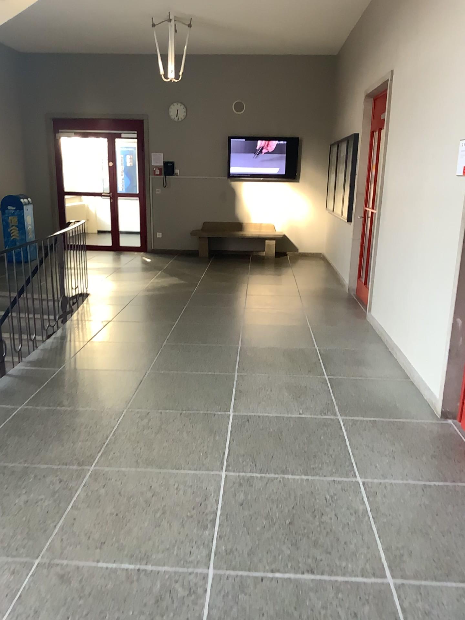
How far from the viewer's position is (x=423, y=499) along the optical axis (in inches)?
97.4

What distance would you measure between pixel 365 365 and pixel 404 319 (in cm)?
49

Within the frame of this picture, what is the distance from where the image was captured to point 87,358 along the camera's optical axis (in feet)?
13.8

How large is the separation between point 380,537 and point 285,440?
868mm

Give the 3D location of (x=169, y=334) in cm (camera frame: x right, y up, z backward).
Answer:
(-60, -24, -484)

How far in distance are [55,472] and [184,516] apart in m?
0.76

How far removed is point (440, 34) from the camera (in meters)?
3.56

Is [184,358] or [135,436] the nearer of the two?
[135,436]

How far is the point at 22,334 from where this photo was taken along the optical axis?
13.8 ft

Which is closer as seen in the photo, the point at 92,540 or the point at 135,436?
the point at 92,540

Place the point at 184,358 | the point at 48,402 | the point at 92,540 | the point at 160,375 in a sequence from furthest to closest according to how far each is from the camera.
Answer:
the point at 184,358
the point at 160,375
the point at 48,402
the point at 92,540

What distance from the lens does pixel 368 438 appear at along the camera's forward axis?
3020mm

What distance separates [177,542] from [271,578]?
1.40 feet

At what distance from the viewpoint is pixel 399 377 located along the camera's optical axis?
3.94 meters

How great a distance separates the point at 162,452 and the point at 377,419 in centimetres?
137

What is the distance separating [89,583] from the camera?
1.94m

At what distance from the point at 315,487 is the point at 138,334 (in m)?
2.69

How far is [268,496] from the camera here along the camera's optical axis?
248 cm

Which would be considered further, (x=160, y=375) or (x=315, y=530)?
(x=160, y=375)

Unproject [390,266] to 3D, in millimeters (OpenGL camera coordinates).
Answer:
(1437, 384, -4738)

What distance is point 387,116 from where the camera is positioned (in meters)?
4.86

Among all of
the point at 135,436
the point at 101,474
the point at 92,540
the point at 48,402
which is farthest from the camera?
the point at 48,402

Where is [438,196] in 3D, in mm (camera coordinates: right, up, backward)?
(1391, 761, -3502)
